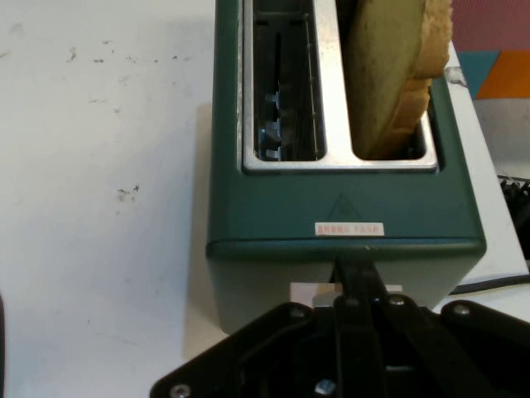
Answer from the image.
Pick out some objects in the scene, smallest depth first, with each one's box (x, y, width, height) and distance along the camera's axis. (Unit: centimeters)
green toaster: [206, 0, 280, 332]; 23.1 cm
bread slice: [344, 0, 107, 159]; 25.4 cm

